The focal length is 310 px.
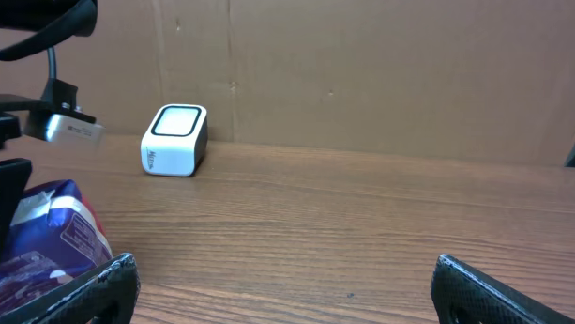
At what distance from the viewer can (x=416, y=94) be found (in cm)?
57.2

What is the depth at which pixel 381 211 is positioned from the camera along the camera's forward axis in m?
0.439

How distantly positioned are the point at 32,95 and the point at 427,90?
838 millimetres

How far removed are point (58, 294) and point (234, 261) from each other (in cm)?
28.8

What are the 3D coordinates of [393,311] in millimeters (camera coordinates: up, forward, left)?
(-143, 293, -102)

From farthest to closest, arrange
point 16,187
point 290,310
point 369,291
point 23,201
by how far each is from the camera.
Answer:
1. point 369,291
2. point 290,310
3. point 23,201
4. point 16,187

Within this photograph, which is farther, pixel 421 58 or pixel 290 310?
pixel 421 58

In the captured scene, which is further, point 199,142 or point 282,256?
point 199,142

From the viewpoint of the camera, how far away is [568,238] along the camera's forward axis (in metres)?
0.406

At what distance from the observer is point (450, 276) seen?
0.282 ft

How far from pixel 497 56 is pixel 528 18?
0.223 ft

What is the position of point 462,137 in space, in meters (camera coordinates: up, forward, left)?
(0.048, 0.598, -0.344)

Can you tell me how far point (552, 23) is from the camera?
50.0cm

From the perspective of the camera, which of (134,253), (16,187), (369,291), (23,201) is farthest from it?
(134,253)

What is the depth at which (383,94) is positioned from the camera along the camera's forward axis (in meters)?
0.578

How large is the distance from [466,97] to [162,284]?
0.580 m

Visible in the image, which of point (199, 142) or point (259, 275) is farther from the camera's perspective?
point (199, 142)

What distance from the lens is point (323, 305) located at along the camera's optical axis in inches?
11.63

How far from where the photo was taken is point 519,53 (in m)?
0.524

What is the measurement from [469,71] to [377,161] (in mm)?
226

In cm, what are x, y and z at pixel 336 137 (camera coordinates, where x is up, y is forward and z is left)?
(5.0, 62.4, -10.0)

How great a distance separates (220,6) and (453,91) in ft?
1.486

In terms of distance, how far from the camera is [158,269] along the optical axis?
0.326m
